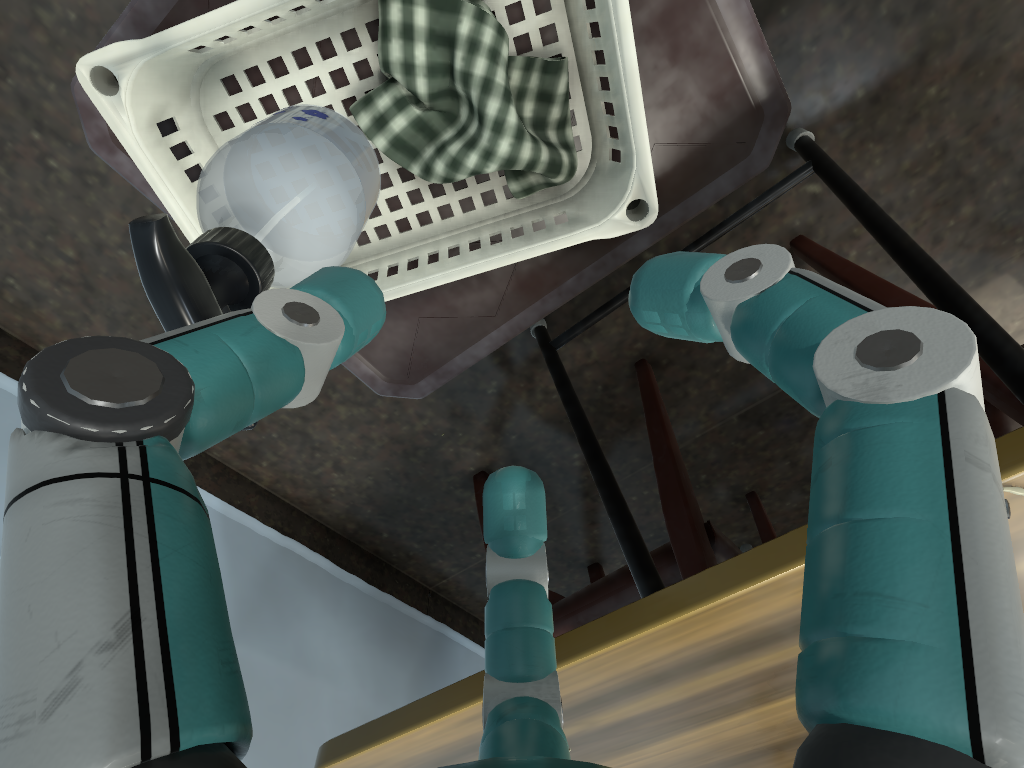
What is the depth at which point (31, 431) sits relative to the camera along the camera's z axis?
6.4 centimetres

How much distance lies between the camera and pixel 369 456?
1.222 m

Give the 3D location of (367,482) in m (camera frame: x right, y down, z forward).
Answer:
(-0.337, 0.230, 1.270)

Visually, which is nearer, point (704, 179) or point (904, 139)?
point (704, 179)

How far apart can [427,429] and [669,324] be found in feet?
3.588

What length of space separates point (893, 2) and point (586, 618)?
993 mm

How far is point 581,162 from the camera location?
0.379m

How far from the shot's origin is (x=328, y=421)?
1.158 metres

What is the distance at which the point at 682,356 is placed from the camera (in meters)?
1.087

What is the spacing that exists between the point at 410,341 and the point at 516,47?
0.758 feet

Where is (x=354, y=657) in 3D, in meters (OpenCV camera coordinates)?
(-0.354, 0.615, 1.226)

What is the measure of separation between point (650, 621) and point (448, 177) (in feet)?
0.943

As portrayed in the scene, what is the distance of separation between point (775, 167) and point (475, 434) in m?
0.751

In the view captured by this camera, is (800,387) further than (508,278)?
No

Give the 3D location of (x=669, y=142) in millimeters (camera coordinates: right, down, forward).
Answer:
(108, -166, 375)

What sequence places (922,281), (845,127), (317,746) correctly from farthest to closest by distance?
(317,746)
(845,127)
(922,281)

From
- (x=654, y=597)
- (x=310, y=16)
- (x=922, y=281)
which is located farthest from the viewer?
(x=922, y=281)

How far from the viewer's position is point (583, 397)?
3.742ft

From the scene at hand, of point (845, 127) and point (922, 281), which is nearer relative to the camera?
point (922, 281)

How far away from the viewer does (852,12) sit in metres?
0.754

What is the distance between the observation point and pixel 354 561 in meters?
1.367

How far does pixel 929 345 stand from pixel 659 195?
1.177ft

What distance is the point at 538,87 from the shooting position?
13.39 inches
